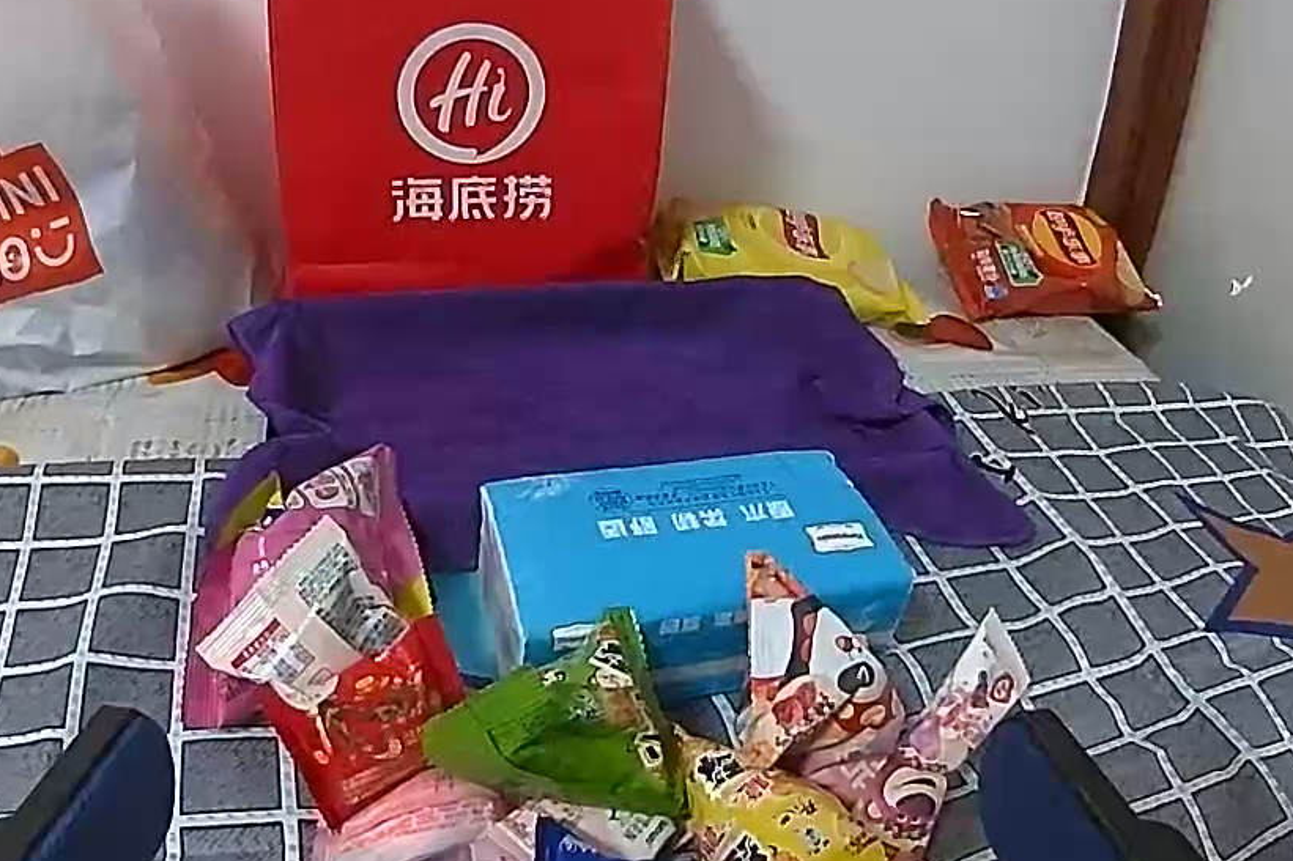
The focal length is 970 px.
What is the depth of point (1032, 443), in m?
0.530
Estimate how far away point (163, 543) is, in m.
0.414
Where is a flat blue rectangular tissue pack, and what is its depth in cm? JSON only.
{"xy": [692, 561], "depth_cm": 35.2}
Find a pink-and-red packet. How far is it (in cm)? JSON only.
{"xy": [322, 608], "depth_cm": 32.4}
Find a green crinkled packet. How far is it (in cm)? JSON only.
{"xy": [566, 734], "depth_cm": 27.6}
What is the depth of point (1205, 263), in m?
0.699
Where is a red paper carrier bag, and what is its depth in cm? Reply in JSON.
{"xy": [471, 88], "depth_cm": 52.5}
